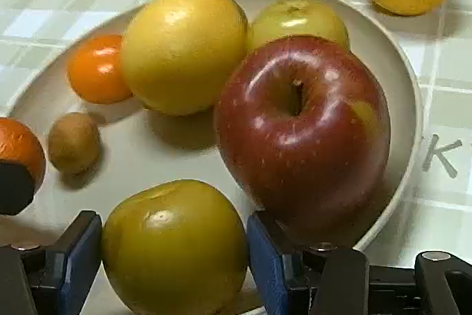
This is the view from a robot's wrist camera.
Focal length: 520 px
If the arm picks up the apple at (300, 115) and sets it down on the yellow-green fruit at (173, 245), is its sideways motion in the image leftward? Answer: yes
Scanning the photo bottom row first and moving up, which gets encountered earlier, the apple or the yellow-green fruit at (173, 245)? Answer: the yellow-green fruit
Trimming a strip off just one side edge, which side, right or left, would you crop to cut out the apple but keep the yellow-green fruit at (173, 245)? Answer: right
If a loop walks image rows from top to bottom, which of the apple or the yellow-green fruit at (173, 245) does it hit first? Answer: the apple
